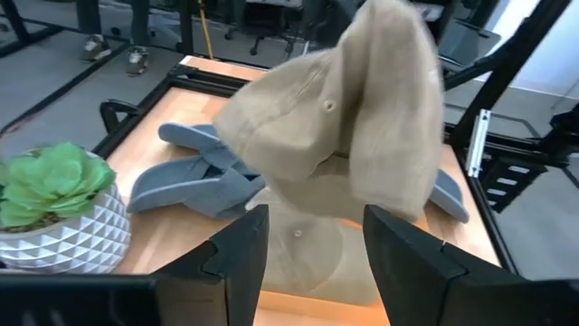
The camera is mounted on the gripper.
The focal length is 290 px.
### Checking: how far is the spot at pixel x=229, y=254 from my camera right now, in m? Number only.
0.066

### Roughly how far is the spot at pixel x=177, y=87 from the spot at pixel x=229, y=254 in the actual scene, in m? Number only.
0.745

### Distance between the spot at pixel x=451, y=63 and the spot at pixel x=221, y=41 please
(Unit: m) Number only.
2.442

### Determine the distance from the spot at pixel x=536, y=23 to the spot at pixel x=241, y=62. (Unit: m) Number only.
2.369

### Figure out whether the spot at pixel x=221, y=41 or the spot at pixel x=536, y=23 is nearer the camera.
spot at pixel x=536, y=23

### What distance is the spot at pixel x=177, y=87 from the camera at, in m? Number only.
0.725

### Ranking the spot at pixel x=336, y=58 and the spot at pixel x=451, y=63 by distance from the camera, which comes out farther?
spot at pixel x=451, y=63

